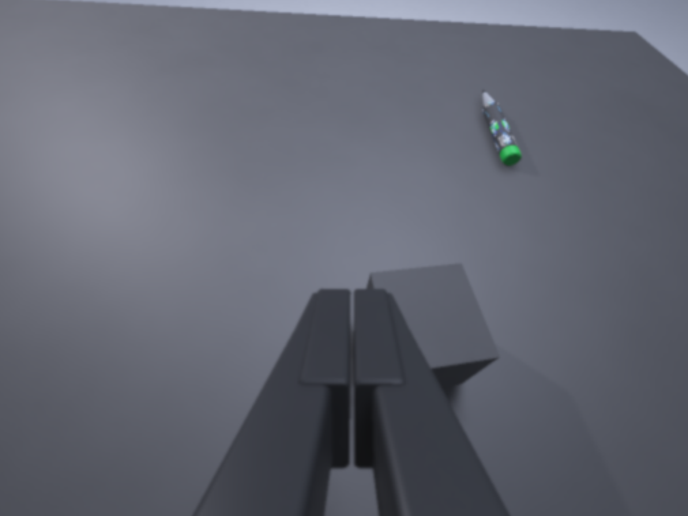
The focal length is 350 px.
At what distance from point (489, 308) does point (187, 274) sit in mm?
177

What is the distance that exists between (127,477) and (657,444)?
24.3 cm

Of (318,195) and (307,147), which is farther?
(307,147)

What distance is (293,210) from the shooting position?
0.236m

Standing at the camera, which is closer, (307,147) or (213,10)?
(307,147)

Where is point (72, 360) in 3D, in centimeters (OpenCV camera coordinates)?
(-13.0, 4.8, 17.6)

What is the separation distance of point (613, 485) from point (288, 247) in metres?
0.199

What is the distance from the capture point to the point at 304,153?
0.877 feet

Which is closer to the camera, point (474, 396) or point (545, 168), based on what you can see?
point (474, 396)

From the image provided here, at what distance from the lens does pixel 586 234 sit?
0.808ft

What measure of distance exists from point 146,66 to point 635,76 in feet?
1.679

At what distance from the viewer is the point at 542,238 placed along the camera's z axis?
0.790 ft

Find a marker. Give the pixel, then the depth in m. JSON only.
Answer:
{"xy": [500, 131], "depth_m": 0.282}

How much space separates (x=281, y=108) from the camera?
29.5 cm

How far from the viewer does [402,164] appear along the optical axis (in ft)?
0.885

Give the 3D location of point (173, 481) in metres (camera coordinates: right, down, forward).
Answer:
(-0.070, 0.092, 0.155)

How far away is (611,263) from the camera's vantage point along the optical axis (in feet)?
0.769

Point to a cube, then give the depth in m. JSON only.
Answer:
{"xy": [442, 319], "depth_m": 0.153}

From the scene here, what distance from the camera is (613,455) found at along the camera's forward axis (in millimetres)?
173
